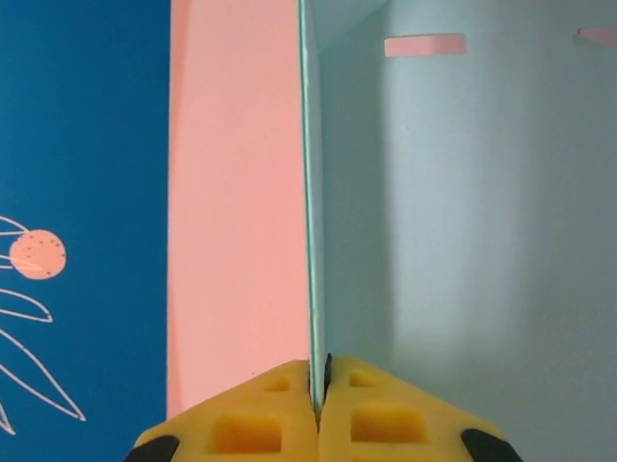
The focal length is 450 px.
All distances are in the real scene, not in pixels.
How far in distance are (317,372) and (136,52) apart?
31.5cm

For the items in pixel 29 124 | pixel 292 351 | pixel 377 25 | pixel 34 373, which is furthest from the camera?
pixel 292 351

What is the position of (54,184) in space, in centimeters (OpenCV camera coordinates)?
(-18.2, -3.3, 32.1)

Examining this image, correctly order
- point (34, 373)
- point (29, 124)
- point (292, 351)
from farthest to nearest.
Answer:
point (292, 351) > point (34, 373) > point (29, 124)

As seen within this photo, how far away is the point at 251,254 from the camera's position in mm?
373

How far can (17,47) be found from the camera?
302 millimetres

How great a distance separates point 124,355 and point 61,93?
0.200 m

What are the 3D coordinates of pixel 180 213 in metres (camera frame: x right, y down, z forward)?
(-0.100, -0.014, 0.351)

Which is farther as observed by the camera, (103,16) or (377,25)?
(103,16)

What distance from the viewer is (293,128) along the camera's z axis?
1.211 feet

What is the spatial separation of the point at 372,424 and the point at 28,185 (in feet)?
1.071

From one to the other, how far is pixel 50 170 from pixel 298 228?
19.0cm

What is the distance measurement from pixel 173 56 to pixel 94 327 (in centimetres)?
21.3

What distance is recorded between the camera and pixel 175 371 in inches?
14.49

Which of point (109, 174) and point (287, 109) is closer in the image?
point (109, 174)

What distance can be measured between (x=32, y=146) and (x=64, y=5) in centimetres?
10.1

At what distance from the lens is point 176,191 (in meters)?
0.348

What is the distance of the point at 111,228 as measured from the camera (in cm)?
33.8

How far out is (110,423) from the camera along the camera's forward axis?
0.358m

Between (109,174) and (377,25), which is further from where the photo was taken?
(109,174)

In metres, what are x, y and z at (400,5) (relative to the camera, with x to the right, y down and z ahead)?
(0.024, -0.060, 0.116)

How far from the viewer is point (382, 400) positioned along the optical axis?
2.96 inches

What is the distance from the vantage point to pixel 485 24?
4.43 inches
